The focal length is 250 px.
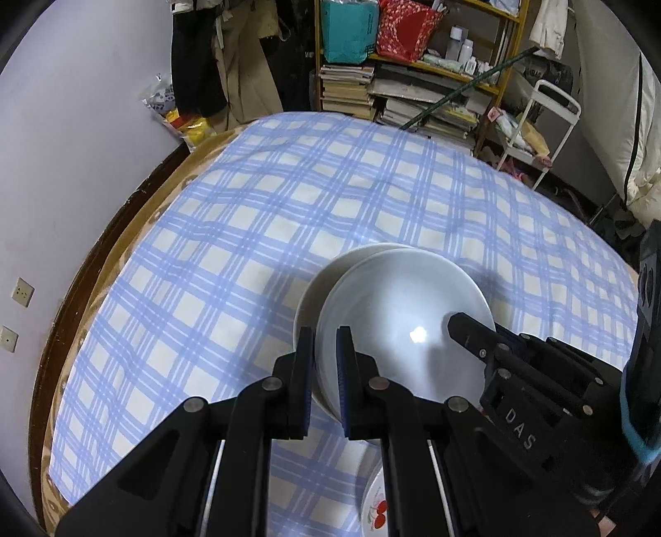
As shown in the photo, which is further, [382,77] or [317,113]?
[382,77]

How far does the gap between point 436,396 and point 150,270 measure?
1.037 feet

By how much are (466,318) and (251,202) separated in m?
0.248

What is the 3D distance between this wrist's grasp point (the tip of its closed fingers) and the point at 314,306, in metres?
0.045

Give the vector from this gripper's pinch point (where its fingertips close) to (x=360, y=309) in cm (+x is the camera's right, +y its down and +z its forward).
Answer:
(2.1, -1.0, 2.5)

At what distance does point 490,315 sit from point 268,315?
6.92 inches

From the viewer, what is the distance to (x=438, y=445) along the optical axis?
6.1 cm

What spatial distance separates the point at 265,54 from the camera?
2.253ft

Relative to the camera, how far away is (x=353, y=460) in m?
0.165

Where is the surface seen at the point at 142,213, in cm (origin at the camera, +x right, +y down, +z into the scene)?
(-35.0, -10.5, 38.2)

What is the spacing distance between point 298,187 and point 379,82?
2.671 ft

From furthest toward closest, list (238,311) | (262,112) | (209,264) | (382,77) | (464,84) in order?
(262,112)
(382,77)
(464,84)
(209,264)
(238,311)

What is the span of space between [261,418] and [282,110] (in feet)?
3.406

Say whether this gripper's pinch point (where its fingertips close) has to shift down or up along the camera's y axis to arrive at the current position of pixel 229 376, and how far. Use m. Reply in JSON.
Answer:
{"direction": "down", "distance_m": 0.058}

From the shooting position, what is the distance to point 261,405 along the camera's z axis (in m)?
0.066

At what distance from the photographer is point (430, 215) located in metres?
0.279

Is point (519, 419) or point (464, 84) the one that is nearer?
point (519, 419)

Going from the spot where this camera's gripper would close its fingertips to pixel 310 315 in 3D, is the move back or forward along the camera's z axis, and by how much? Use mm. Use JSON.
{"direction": "forward", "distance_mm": 40}

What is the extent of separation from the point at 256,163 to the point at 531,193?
0.451 meters

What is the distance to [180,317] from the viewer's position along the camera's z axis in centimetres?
22.0

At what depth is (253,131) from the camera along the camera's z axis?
15.36 inches

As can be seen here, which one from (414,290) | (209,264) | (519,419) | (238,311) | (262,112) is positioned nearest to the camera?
(519,419)

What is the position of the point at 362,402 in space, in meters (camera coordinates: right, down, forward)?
(0.011, 0.043, 0.073)

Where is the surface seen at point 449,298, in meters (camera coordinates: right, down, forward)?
(0.081, 0.020, 0.155)

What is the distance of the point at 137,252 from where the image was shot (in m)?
0.266

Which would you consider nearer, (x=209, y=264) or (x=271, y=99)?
(x=209, y=264)

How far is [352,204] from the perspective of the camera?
0.921ft
